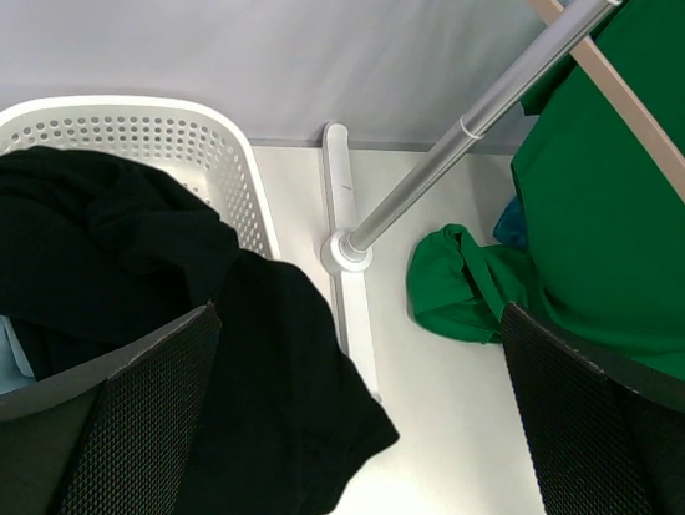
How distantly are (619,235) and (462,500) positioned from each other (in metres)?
0.314

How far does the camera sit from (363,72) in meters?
0.571

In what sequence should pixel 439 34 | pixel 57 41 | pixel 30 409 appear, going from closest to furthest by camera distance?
pixel 30 409 → pixel 57 41 → pixel 439 34

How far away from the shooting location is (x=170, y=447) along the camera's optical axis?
0.380ft

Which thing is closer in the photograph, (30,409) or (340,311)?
(30,409)

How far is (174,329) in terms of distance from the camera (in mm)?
123

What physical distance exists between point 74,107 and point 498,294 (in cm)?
49.7

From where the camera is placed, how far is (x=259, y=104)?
577mm

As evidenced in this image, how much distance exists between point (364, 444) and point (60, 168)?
0.355m

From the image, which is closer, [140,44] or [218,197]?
[140,44]

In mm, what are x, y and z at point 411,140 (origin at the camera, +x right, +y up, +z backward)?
(103, 173, -715)

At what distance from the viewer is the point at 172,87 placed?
20.58 inches

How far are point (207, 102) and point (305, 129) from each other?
134 mm

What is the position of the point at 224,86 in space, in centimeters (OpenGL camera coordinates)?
(-12.9, 18.8, -54.0)

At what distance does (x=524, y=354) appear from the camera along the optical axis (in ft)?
0.419

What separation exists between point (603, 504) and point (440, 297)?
1.642ft

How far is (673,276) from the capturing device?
1.352ft

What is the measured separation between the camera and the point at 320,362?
42.5 centimetres

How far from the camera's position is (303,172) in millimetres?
624

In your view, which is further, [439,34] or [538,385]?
[439,34]

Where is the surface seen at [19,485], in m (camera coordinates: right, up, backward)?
(-0.043, -0.031, -0.067)

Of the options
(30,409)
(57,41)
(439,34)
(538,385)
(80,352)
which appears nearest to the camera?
(30,409)

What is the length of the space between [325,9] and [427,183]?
0.205 m
